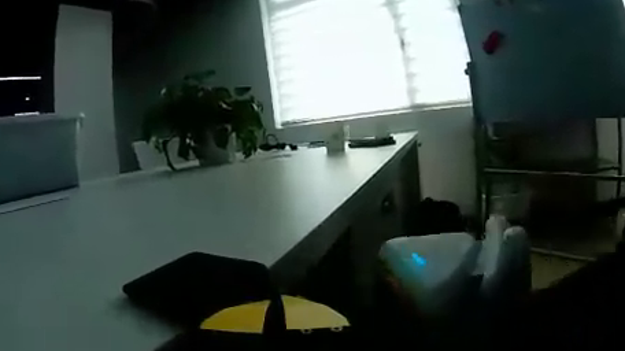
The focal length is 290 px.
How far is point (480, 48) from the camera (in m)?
1.03
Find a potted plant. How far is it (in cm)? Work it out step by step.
Position in the image: (196, 113)
Edges: (144, 125), (260, 112)
Span in the image = sqrt((260 - 144)^2 + (125 - 112)^2) = 117 px
Physical span ≈ 39.8 cm
Distance from the camera = focal length * physical span / span in the image = 290 * 39.8 / 117 = 98.6 cm
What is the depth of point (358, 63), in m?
2.17
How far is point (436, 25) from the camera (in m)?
1.79
